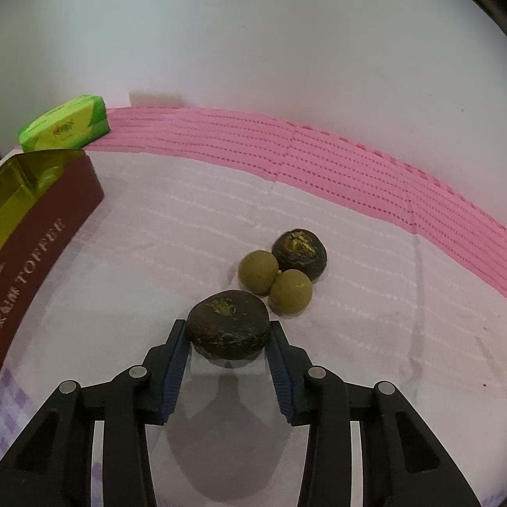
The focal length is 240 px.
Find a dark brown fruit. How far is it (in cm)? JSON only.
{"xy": [228, 324], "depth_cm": 10.2}
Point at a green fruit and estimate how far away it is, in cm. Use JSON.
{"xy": [291, 291], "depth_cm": 12.6}
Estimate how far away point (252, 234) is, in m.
0.17
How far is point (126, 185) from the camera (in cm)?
21.0
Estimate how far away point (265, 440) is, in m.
0.10
